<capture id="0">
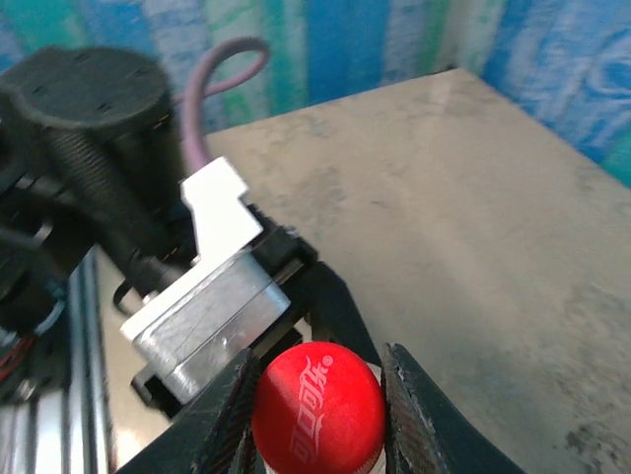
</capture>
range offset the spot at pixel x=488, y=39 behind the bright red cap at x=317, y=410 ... 0.626 metres
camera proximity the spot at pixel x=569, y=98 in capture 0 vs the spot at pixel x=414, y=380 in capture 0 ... The spot at pixel x=414, y=380 in capture 0
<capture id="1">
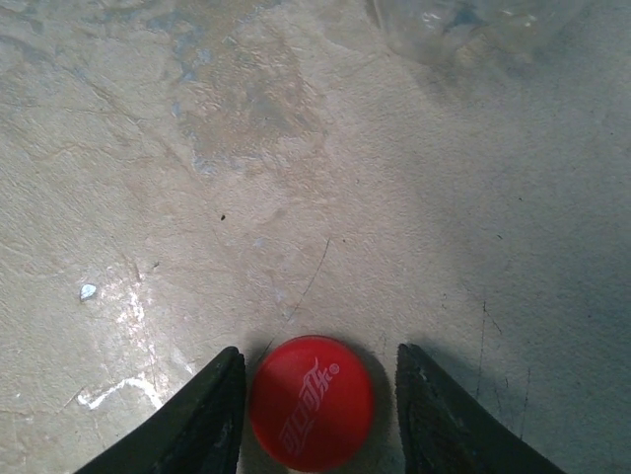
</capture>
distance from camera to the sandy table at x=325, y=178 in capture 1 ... 0.113 metres
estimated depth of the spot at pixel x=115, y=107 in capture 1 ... 0.121 metres
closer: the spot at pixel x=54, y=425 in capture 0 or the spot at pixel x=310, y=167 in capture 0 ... The spot at pixel x=54, y=425 in capture 0
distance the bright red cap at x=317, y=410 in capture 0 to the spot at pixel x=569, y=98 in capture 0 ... 0.702 metres
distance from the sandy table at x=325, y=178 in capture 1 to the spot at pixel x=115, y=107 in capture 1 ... 0.071 metres
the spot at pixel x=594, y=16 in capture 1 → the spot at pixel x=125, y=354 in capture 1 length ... 0.174 metres
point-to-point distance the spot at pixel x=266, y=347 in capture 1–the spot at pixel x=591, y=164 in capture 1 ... 0.105 metres
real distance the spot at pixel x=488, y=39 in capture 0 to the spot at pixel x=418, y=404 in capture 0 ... 0.811 metres
